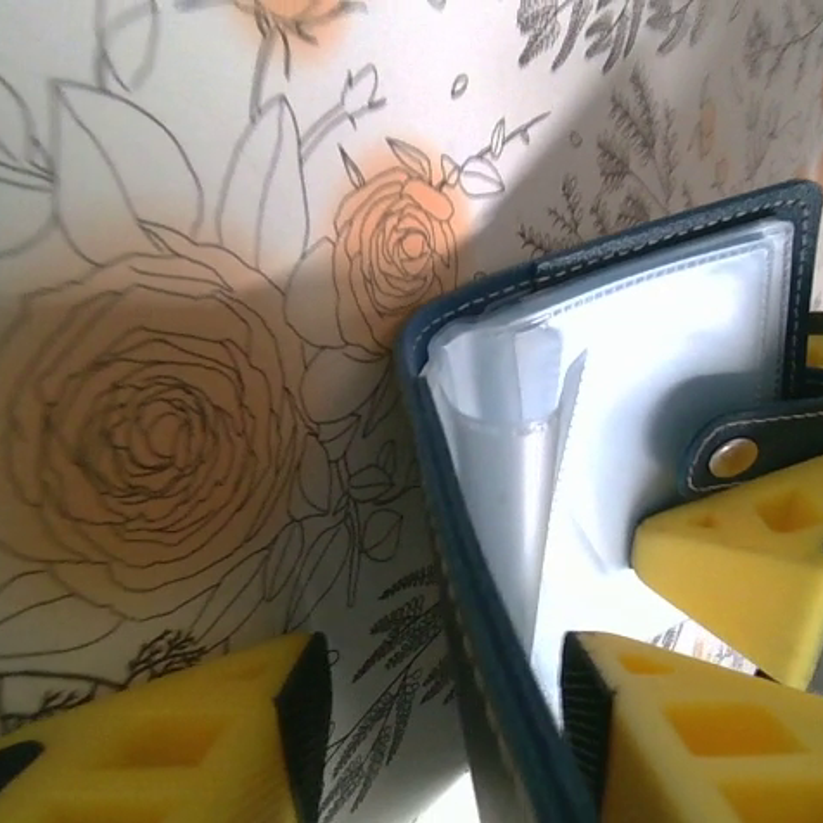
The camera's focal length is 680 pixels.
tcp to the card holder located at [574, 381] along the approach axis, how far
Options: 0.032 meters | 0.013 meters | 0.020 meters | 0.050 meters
0.032 meters
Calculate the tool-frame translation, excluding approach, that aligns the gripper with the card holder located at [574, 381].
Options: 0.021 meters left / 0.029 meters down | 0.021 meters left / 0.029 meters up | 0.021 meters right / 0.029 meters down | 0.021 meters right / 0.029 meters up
0.021 meters right / 0.029 meters up
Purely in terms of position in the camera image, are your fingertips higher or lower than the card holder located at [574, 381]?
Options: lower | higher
lower
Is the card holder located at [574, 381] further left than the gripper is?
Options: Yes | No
No
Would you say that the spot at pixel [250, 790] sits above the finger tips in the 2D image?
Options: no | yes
no
